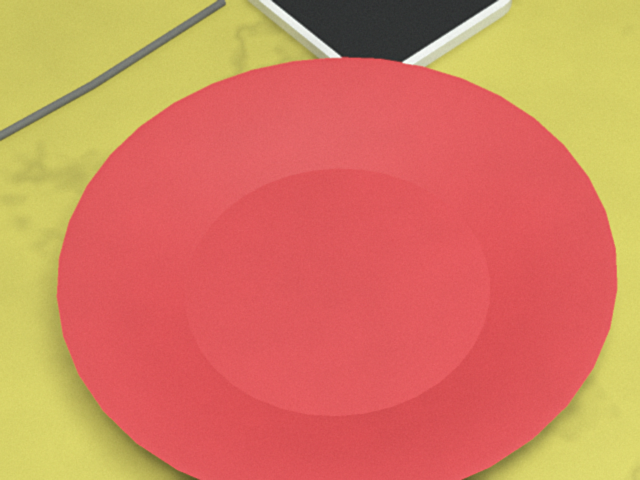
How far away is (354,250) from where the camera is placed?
0.428 meters

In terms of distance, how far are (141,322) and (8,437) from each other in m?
0.051

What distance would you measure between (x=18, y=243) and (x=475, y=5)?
182 mm

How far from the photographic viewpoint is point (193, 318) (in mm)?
415

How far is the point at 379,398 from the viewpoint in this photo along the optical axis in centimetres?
39.5

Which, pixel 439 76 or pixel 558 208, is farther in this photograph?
pixel 439 76

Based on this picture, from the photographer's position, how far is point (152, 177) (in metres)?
0.437

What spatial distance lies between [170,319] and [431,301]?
0.261ft

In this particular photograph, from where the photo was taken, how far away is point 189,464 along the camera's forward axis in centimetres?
36.7

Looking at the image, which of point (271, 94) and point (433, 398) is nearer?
point (433, 398)

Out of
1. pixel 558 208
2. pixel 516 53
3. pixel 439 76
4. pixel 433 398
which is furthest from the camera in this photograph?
pixel 516 53

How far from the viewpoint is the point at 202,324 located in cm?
41.4

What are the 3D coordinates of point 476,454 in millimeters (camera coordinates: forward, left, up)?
(366, -42, -58)

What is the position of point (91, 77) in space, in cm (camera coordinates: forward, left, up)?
(48.7, 8.2, 5.8)

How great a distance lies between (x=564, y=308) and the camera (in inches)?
15.69

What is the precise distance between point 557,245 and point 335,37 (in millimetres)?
121

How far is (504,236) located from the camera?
0.425 m

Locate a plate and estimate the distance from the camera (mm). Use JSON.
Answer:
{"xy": [337, 276], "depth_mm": 422}
